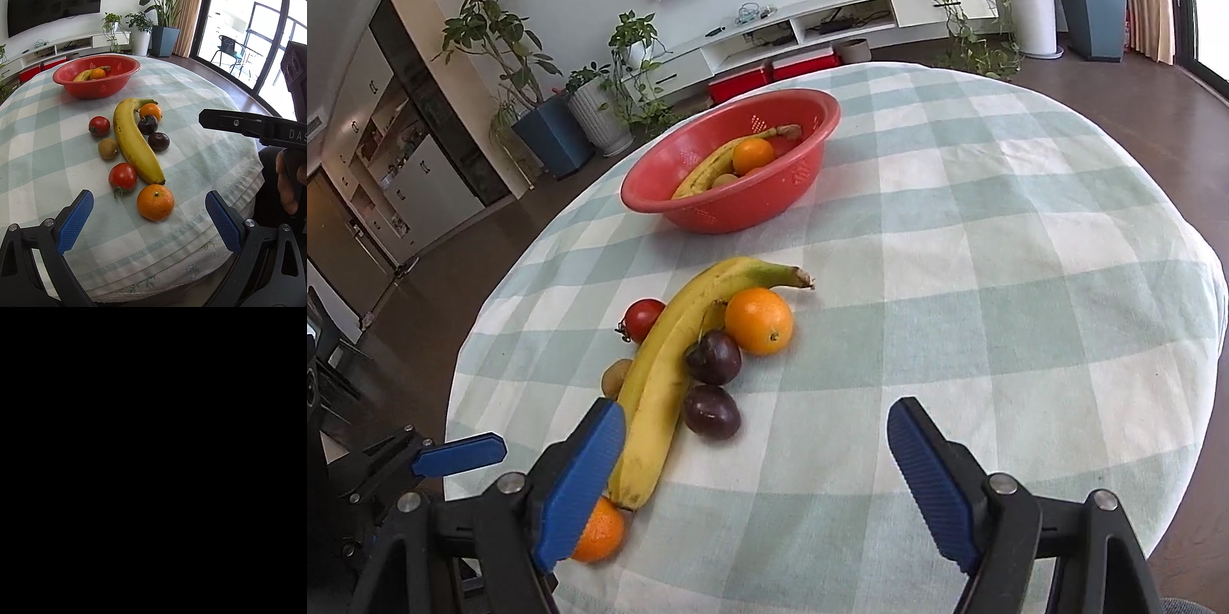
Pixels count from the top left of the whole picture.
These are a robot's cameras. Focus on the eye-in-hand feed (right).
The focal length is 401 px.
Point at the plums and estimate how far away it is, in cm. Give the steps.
Pixel: (712, 411)
Edges: (683, 411), (741, 414)
Apparent span = √((741 − 683)² + (414 − 411)²) = 58 px
Actual span ≈ 2.8 cm
Distance = focal length × actual span / apparent span = 401 × 2.8 / 58 = 19.4 cm
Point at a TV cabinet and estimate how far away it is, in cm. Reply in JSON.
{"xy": [852, 20], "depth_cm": 166.4}
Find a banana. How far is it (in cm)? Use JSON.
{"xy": [670, 365], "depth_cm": 20.4}
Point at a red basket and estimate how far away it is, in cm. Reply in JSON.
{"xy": [650, 170], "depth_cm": 35.4}
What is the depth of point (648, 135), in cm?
215.9
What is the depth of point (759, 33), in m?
1.90
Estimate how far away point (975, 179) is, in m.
0.25
